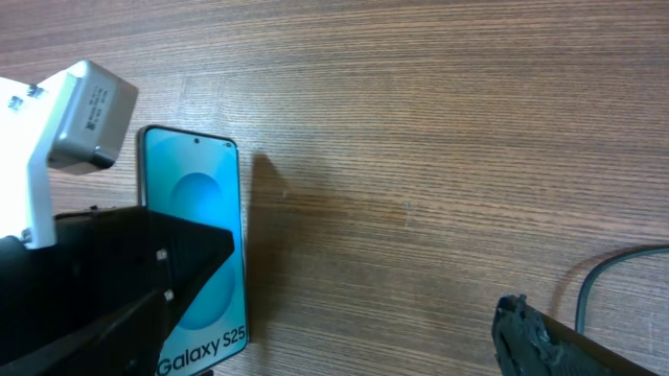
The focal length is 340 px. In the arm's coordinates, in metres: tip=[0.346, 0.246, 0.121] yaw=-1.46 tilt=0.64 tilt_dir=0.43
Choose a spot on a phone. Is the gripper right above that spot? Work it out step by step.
Phone: at (186, 160)
Where the gripper would land: (377, 275)
Offset right in the image ≈ -0.106 m
Offset up in the image ≈ 0.067 m
Image right, in the arm's axes = (cos(yaw), sin(yaw)) = (cos(-1.46), sin(-1.46)) = (0.111, -0.994)
Image up, in the arm's axes = (-sin(yaw), cos(yaw)) = (0.994, 0.111)
Move = offset right · image right + offset up · image up = -0.106 · (0.111, -0.994) + 0.067 · (0.994, 0.111) = (0.055, 0.113) m
Goal = tip + move = (0.346, 0.246) + (0.055, 0.113) = (0.401, 0.359) m
Distance to move = √(0.055² + 0.113²) = 0.126 m
Lined up (within 0.02 m)? 0.126 ≥ 0.02, so no
